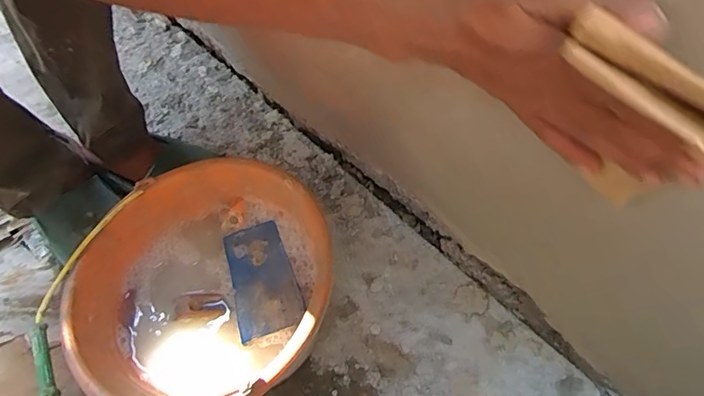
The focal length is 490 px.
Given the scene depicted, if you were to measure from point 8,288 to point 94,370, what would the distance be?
0.284 m

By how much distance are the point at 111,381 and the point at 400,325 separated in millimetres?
335

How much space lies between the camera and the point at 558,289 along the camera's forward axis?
49.0 centimetres

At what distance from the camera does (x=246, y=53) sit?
0.725 meters

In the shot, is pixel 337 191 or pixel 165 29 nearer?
pixel 337 191

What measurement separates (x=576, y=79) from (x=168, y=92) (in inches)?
29.71

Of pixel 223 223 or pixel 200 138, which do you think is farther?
pixel 200 138

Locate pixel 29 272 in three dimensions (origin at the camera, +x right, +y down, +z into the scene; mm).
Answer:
(-471, 109, 713)

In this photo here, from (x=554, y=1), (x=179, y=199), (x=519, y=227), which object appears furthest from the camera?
(x=179, y=199)

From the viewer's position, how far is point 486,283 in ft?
2.022

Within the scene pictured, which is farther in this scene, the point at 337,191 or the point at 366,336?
the point at 337,191

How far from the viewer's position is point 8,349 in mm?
574

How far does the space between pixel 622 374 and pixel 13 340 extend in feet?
2.234

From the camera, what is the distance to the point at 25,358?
1.885 feet

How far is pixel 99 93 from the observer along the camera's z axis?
612 millimetres

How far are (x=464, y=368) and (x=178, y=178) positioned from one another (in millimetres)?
411

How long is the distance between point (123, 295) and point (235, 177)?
0.606ft

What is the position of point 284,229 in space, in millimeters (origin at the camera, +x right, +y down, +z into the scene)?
(-82, 39, 597)

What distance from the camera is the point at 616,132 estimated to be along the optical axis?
27.3 cm

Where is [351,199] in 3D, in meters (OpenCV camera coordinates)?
(-0.001, 0.002, 0.709)

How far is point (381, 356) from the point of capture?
0.621 meters

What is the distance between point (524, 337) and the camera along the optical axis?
0.593m

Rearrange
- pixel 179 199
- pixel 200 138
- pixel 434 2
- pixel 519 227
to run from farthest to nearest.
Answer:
pixel 200 138, pixel 179 199, pixel 519 227, pixel 434 2
